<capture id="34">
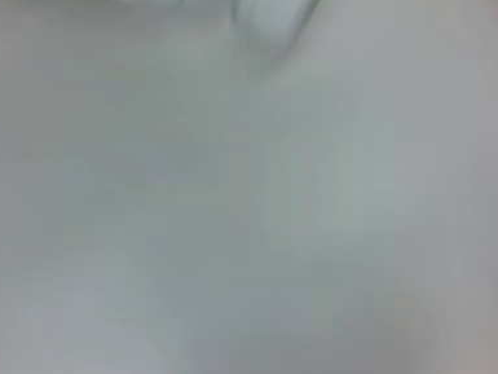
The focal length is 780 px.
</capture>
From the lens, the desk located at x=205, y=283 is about 26 centimetres away.
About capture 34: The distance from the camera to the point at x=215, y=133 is 27 centimetres.
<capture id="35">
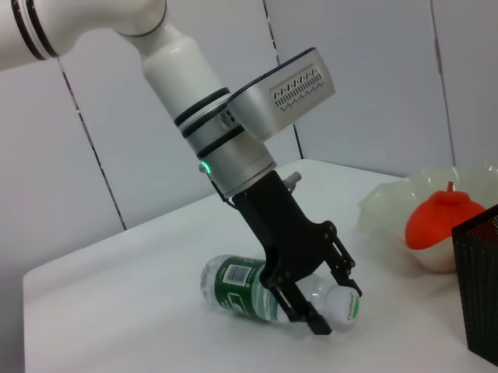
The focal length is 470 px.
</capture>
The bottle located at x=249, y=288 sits 47 centimetres from the camera.
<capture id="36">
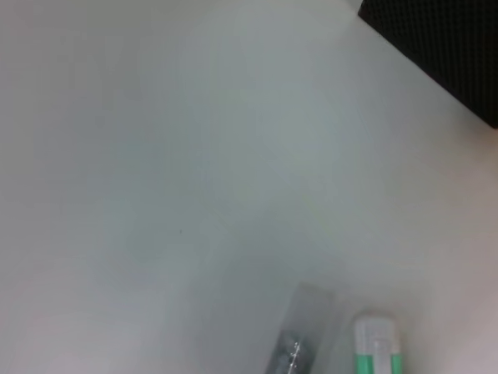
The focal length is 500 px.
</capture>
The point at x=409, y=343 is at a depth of 18 centimetres.
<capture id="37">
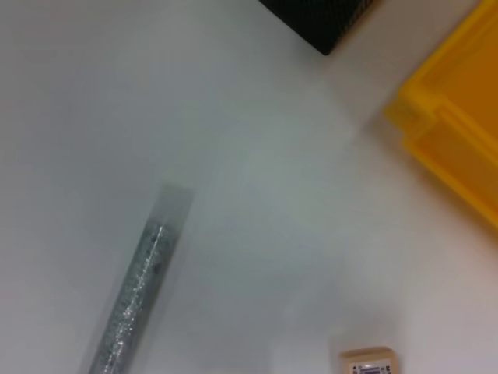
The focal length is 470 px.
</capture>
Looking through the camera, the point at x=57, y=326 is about 20 centimetres away.
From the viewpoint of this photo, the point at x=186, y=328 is 20 centimetres away.
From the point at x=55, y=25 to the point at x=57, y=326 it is 13 centimetres.
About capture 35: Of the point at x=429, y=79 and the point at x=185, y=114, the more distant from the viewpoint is the point at x=429, y=79.
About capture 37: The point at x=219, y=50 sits 22 centimetres from the camera.
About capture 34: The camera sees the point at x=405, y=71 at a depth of 28 centimetres.
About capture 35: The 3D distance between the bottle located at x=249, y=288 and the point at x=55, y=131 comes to 53 centimetres.
